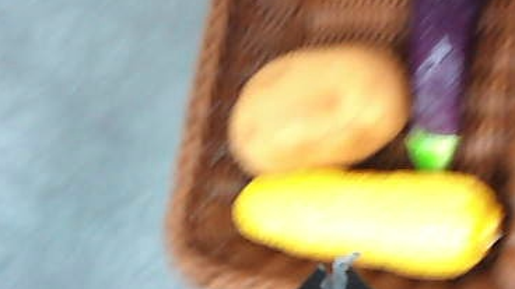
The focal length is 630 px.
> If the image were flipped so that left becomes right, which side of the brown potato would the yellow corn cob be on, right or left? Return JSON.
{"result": "left"}
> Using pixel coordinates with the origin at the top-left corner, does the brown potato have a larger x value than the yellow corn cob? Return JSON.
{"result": "no"}
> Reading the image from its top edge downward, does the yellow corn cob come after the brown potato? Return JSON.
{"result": "yes"}
